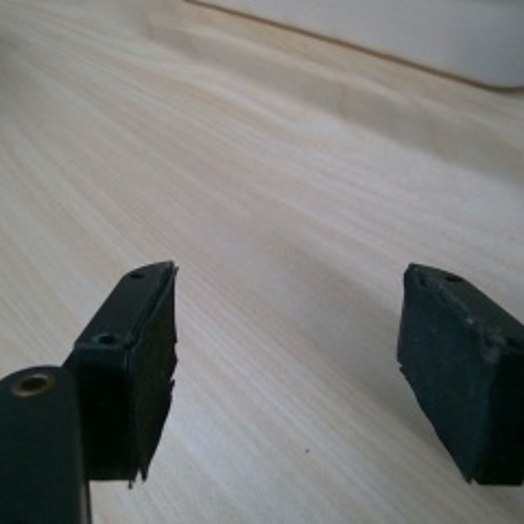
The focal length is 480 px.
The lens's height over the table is 15.5 cm.
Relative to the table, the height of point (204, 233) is 0.0 cm.
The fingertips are 5.4 cm off the table.
